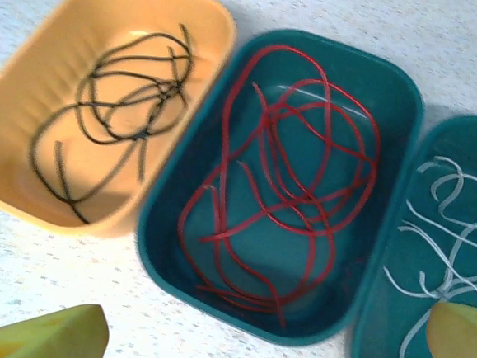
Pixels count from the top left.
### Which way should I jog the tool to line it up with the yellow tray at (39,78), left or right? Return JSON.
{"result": "left"}

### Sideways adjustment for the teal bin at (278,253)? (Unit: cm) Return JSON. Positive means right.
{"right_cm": 1.2}

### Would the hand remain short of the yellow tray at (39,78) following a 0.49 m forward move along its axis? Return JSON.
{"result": false}

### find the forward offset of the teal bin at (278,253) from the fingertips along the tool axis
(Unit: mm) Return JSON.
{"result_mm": 163}

